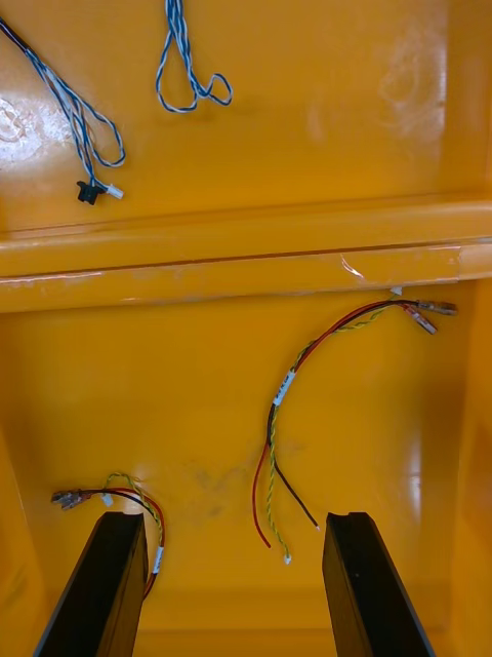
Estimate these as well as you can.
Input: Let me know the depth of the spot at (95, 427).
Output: Roughly 0.263 m.
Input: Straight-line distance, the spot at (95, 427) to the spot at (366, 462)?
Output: Estimated: 0.177 m.
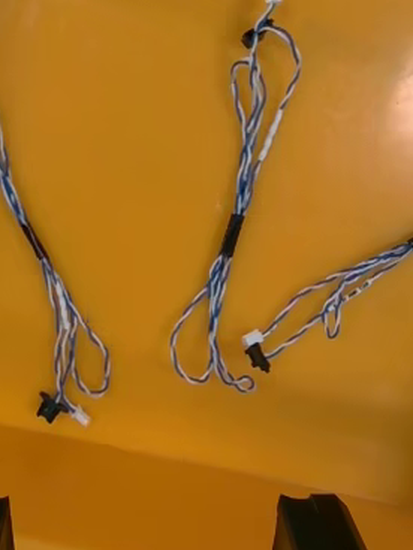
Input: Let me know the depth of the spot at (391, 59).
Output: Roughly 0.250 m.
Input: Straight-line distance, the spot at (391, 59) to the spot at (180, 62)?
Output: Estimated: 0.089 m.
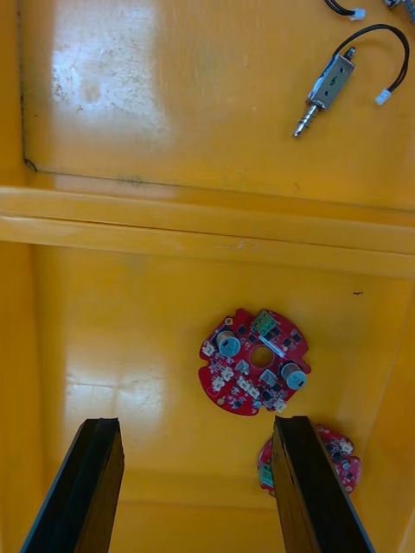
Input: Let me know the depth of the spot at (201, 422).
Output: Roughly 0.304 m.
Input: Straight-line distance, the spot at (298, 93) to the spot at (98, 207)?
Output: Estimated: 0.154 m.
